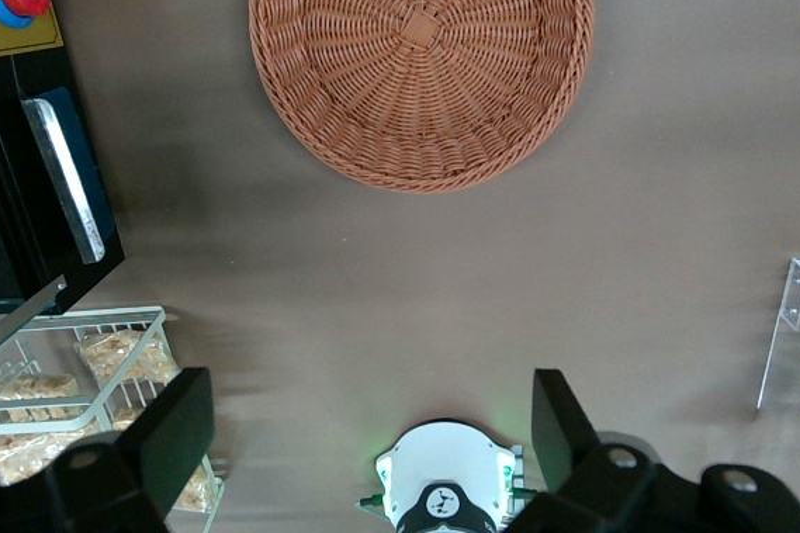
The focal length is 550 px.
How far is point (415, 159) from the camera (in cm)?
53.8
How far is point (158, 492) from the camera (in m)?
0.118
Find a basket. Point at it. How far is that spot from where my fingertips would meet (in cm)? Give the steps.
Where the fingertips would meet: at (376, 377), depth ≈ 16.3 cm
Basket: at (421, 2), depth ≈ 49.3 cm
Ahead = object depth − fingertip depth = 49.3 − 16.3 = 33.0 cm
Right of the fingertips ≈ 1.6 cm
Down from the fingertips ≈ -23.4 cm
Distance = √(ahead² + right² + down²) = √(33.0² + 1.6² + (-23.4)²) = 40.5 cm
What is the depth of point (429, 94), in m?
0.529
